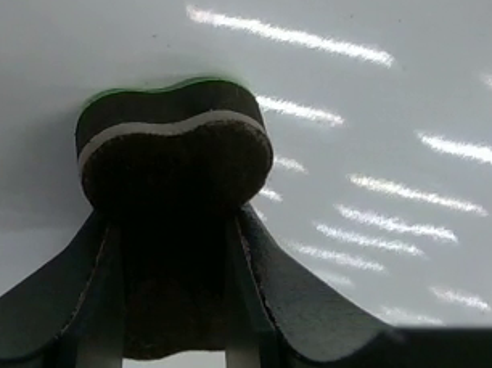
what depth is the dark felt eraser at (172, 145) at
11.8 centimetres
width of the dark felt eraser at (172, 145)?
2.5 centimetres
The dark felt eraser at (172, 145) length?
3.6 centimetres
